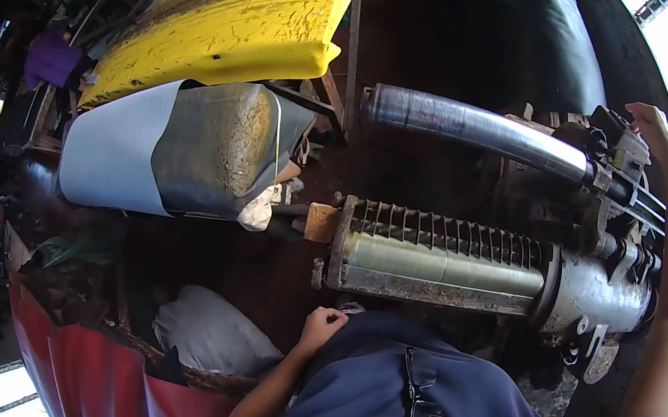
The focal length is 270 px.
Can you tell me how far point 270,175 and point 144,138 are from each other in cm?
34.7

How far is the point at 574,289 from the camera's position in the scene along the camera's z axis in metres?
0.217

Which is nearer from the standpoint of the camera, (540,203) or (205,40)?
(540,203)

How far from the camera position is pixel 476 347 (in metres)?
1.064

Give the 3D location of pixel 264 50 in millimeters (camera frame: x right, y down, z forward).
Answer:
(-170, -378, 532)

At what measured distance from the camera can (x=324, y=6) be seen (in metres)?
0.519

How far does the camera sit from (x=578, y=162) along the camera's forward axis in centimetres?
18.5

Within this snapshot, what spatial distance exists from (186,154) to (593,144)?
0.764 metres

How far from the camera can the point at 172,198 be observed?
541 millimetres

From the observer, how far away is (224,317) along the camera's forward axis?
45.30 inches

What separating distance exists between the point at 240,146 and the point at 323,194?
2.614 ft

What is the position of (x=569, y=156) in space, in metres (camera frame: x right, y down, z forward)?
(0.237, -0.061, 0.186)

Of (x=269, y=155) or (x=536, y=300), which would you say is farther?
(x=269, y=155)

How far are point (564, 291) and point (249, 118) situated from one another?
627 mm

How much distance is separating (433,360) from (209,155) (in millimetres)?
534

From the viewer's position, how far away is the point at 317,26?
0.507 m

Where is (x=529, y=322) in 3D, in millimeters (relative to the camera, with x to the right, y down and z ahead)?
(243, 137, 240)

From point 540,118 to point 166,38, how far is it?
113.4cm

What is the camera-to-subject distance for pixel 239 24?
1.804 feet

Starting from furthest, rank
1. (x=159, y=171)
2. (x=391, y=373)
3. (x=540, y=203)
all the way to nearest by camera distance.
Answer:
1. (x=159, y=171)
2. (x=540, y=203)
3. (x=391, y=373)

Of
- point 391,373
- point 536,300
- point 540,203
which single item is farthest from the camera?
point 540,203

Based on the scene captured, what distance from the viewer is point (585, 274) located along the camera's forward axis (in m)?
0.218
